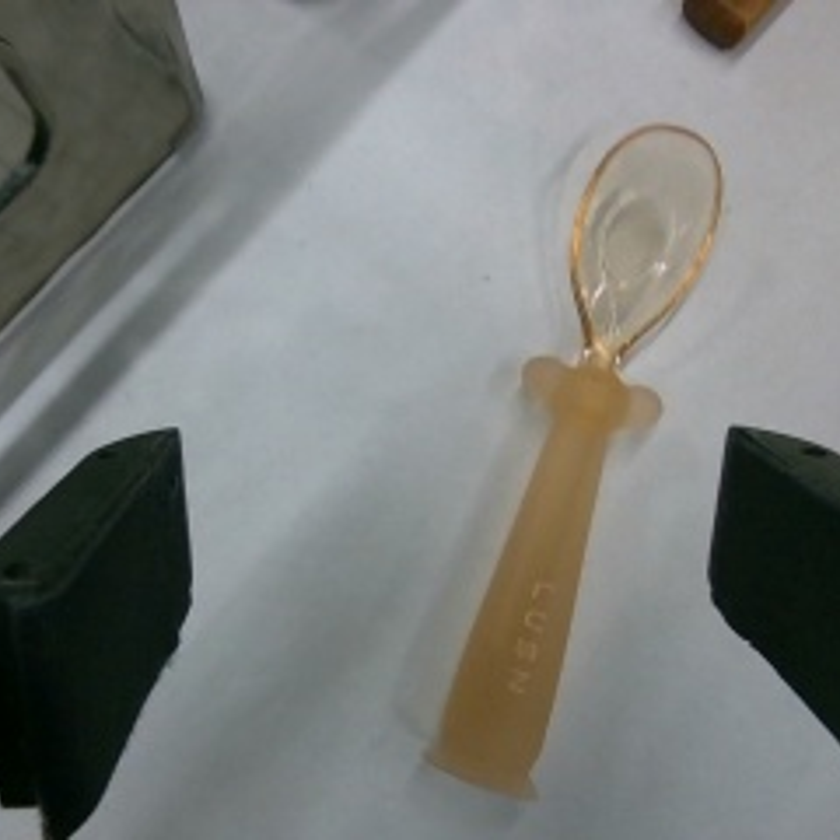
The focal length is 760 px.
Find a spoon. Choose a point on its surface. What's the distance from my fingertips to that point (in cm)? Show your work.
Where the fingertips would meet: at (456, 471), depth ≈ 11.4 cm
Spoon: at (652, 197), depth ≈ 16.6 cm
Forward = object depth − fingertip depth = 16.6 − 11.4 = 5.2 cm
Right of the fingertips ≈ 4.7 cm
Down from the fingertips ≈ -5.6 cm
Total distance = √(forward² + right² + down²) = √(5.2² + 4.7² + (-5.6)²) = 9.0 cm
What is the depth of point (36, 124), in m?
0.12
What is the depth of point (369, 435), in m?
0.15
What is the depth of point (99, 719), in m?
0.07
